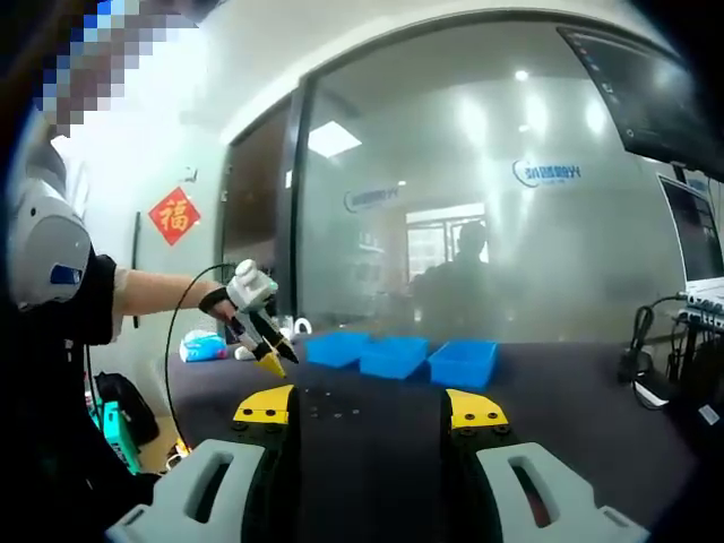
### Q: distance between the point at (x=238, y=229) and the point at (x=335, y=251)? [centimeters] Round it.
Around 99 cm.

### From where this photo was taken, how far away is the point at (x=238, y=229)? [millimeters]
Around 1477 mm.

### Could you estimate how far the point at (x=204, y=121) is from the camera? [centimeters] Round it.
Around 130 cm.

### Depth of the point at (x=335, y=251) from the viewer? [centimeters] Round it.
Around 95 cm.

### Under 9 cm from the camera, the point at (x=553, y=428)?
No.

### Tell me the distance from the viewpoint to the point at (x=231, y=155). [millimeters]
Around 1575 mm.

